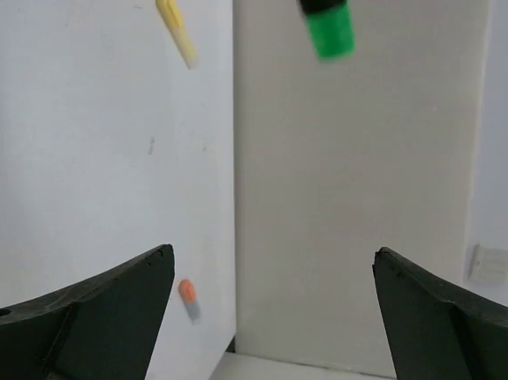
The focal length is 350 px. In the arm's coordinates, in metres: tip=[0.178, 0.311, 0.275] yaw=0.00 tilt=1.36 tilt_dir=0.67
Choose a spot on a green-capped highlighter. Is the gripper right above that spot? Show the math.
Green-capped highlighter: pixel (328, 17)
Going straight down, the gripper lands: left of the image
Error right in the image ≈ 0.084 m
Error up in the image ≈ 0.117 m
Image right, in the arm's axes = (cos(yaw), sin(yaw)) = (cos(0.00), sin(0.00)) = (1.000, 0.000)
Image up, in the arm's axes = (-sin(yaw), cos(yaw)) = (0.000, 1.000)
Move = error right × image right + error up × image up = 0.084 × (1.000, 0.000) + 0.117 × (0.000, 1.000) = (0.084, 0.117) m
New position = tip + move = (0.178, 0.311) + (0.084, 0.117) = (0.262, 0.428) m
Length of the move = √(0.084² + 0.117²) = 0.144 m
Lined up (within 0.02 m)? 0.144 ≥ 0.02, so no
